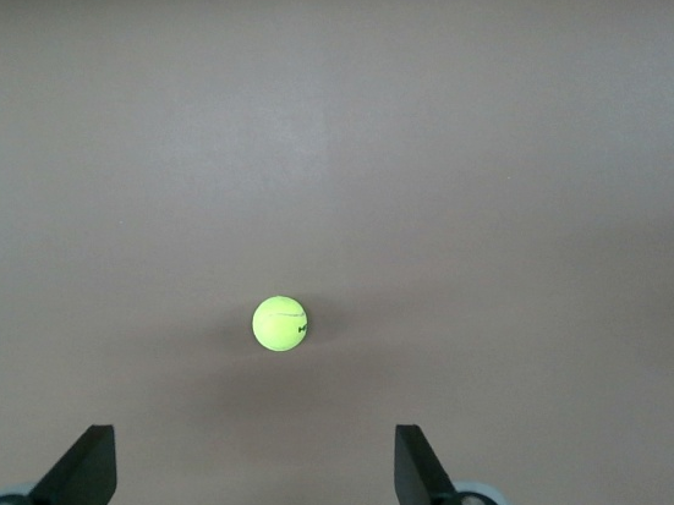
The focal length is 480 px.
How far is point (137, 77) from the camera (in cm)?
57.6
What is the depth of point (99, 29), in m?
0.57
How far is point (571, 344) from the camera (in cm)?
61.5
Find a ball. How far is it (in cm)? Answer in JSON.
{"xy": [280, 323], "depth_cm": 55.3}
